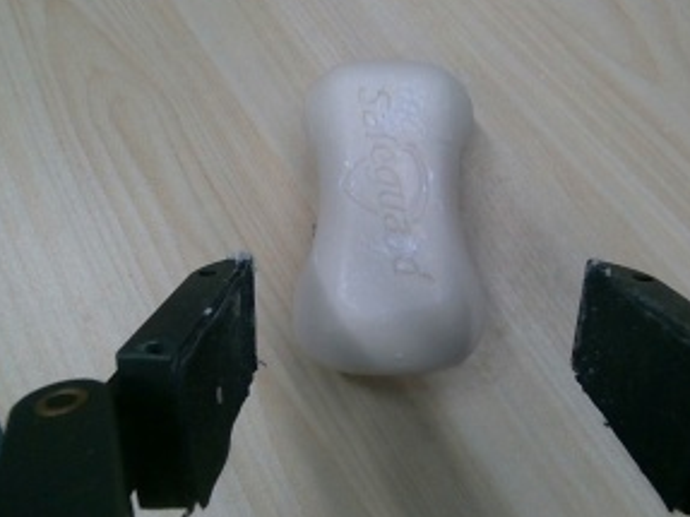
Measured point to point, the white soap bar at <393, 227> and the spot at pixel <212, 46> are 103 mm apart.
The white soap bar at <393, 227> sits 133 mm from the camera.
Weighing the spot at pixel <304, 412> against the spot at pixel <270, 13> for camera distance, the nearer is the spot at pixel <304, 412>.
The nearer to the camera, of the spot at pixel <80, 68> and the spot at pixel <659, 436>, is the spot at pixel <659, 436>.
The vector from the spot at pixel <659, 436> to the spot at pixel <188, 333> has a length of 69 mm.
